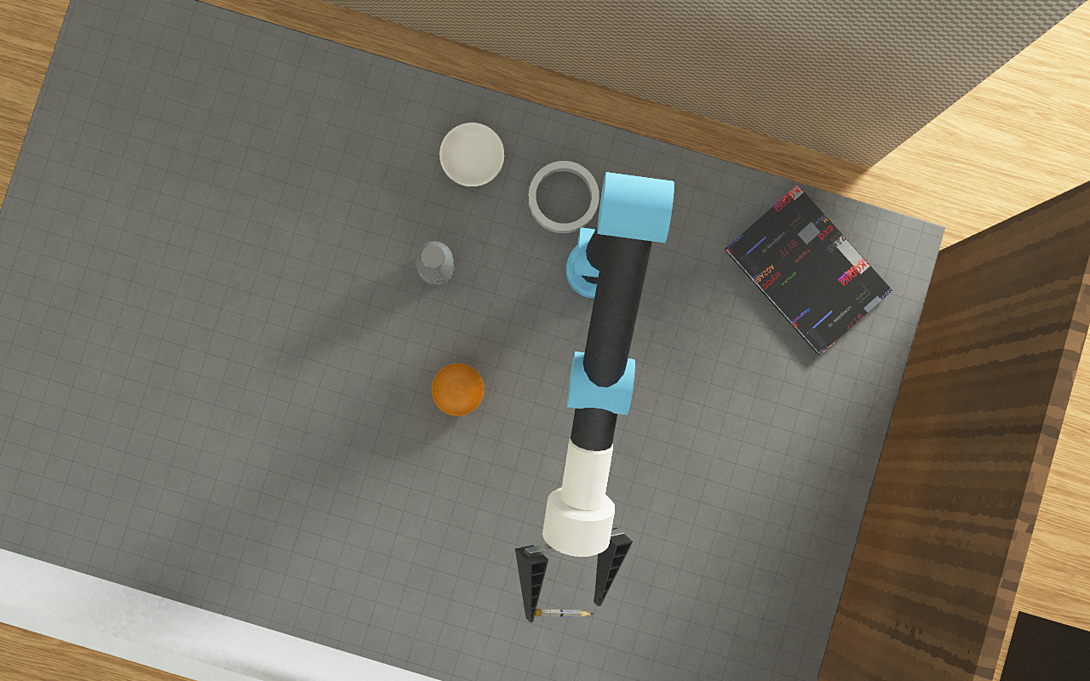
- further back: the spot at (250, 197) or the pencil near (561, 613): The spot at (250, 197)
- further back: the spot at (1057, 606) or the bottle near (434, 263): The spot at (1057, 606)
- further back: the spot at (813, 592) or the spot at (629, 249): The spot at (813, 592)
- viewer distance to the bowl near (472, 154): 2.18 meters
